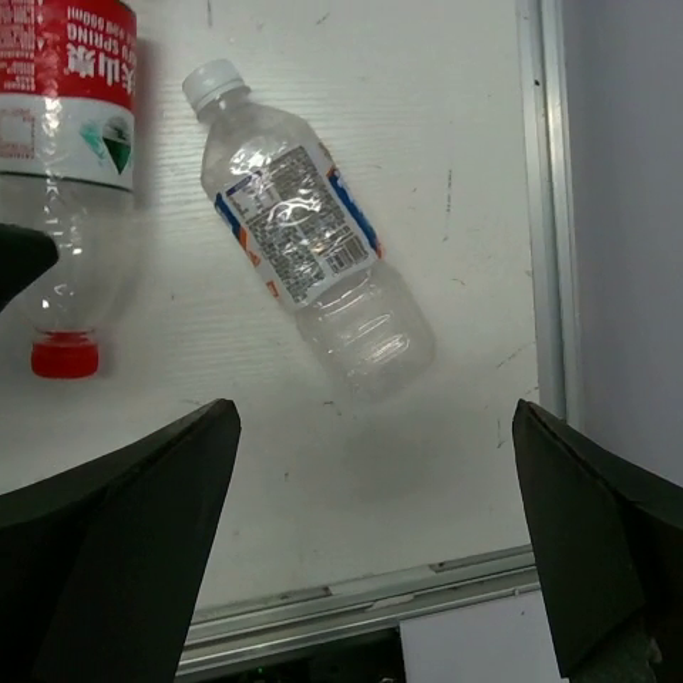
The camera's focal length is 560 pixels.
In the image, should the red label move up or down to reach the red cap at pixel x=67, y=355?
down
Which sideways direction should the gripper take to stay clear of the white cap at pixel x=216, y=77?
right
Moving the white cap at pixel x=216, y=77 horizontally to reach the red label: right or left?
left
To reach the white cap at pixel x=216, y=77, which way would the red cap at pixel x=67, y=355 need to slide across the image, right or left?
right
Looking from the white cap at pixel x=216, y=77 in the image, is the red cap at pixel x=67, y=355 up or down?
down
